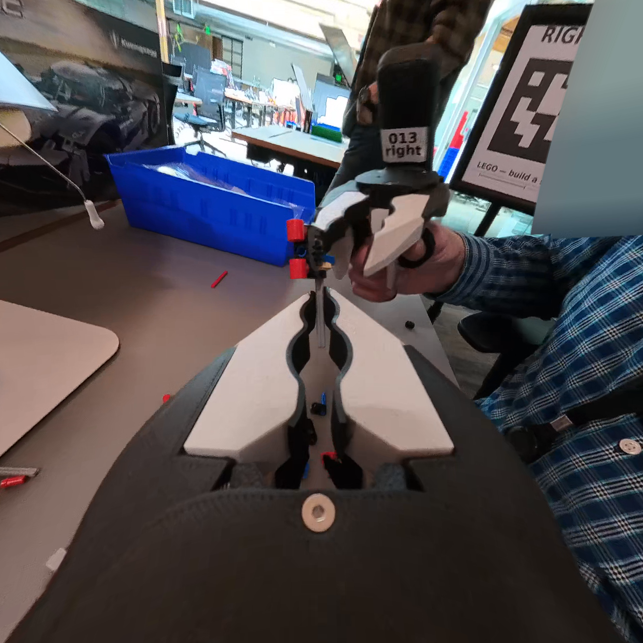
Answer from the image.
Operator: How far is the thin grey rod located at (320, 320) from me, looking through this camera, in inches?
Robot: I'd say 5.3 inches.
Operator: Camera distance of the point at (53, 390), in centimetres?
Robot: Approximately 21.7 centimetres.
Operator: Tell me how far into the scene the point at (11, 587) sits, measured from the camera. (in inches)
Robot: Estimated at 5.5 inches.
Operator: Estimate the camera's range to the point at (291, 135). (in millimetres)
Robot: It's roughly 2001 millimetres from the lens.
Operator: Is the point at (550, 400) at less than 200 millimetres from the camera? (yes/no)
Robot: no
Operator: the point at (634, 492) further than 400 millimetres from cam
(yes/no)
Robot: no
